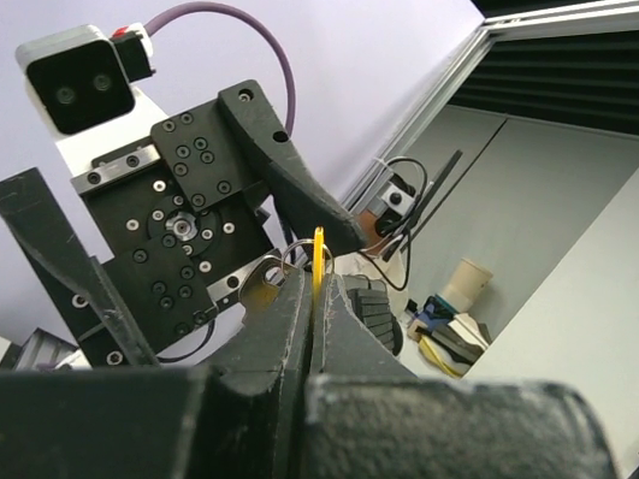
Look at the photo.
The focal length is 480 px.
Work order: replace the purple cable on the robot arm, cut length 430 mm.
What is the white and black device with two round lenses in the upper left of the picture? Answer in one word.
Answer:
Camera
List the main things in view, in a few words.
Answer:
Robot grippers, camera, cables, metal ring, thin yellow item
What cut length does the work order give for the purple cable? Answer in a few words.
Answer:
430 mm
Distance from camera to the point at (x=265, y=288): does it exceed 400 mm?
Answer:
no
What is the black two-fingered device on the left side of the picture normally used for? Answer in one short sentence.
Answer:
It is used to grasp and hold objects.
